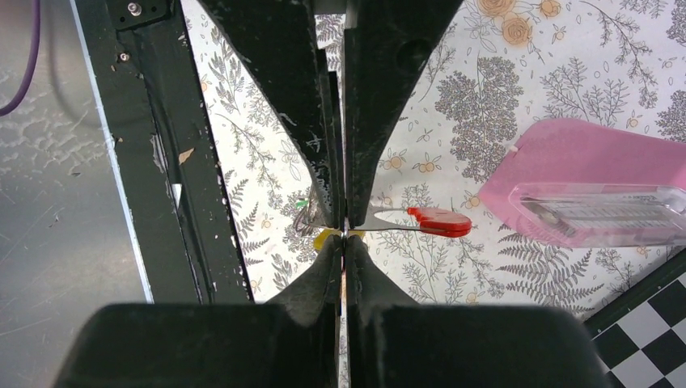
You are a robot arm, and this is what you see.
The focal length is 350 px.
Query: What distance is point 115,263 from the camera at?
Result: 42.5 centimetres
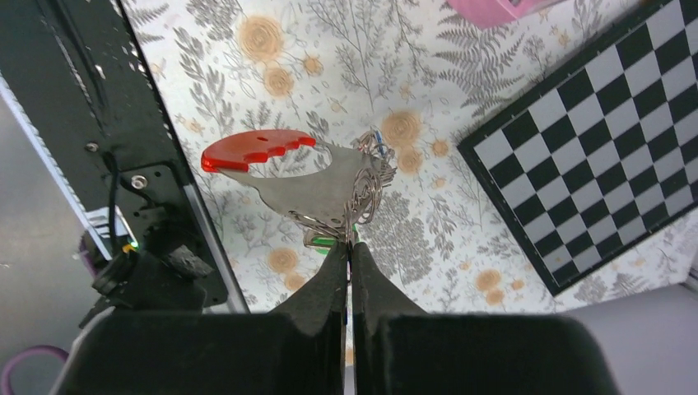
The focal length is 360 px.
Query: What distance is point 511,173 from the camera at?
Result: 42.7 centimetres
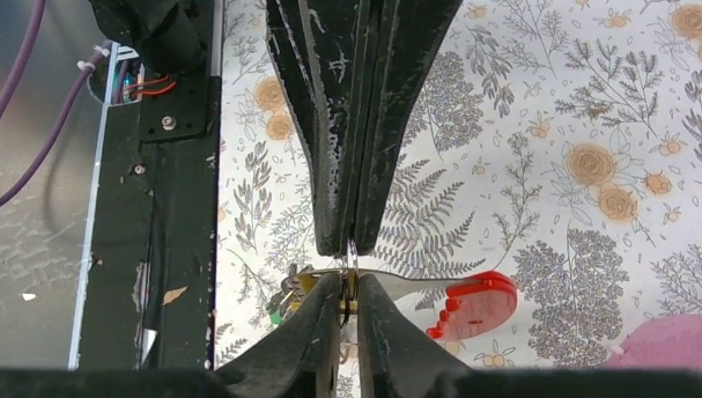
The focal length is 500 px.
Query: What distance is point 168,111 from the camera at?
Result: 50.8 centimetres
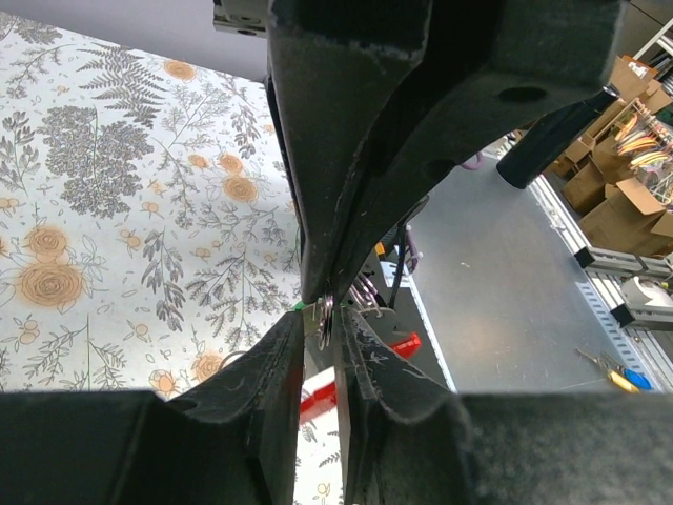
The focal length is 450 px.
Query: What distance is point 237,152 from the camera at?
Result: 54.5 centimetres
